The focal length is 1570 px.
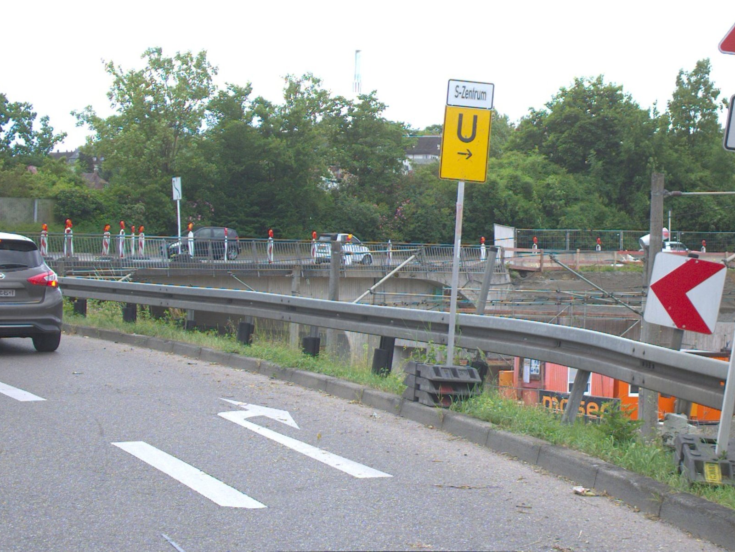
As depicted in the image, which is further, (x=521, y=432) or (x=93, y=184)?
(x=93, y=184)

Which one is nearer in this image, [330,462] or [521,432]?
[330,462]

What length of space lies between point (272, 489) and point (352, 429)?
118 inches

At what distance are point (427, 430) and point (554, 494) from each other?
325 centimetres

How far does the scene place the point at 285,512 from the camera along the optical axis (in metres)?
8.76

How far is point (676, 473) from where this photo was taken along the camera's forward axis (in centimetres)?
964

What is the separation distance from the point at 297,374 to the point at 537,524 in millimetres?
7976

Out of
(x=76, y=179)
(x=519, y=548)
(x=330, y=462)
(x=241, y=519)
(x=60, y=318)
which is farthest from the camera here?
(x=76, y=179)

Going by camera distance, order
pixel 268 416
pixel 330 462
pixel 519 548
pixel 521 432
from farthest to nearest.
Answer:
pixel 268 416 > pixel 521 432 > pixel 330 462 > pixel 519 548

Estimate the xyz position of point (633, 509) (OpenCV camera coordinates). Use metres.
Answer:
(1.49, 1.30, 8.83)

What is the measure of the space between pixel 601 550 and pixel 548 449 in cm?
278

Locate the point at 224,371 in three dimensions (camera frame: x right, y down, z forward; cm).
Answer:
(-160, 106, 1762)

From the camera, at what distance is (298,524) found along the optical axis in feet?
27.8

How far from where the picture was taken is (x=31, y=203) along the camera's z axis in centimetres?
7564

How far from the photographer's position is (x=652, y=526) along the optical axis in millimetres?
8429

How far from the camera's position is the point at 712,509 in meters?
8.25

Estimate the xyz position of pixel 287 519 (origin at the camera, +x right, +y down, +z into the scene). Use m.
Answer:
(-0.44, 1.33, 8.65)

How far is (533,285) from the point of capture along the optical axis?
70910 millimetres

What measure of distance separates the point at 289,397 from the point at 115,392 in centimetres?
172

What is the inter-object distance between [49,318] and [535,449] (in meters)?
9.51

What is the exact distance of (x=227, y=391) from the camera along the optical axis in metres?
15.5

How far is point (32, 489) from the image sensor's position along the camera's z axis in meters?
9.51

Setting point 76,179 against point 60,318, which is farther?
point 76,179
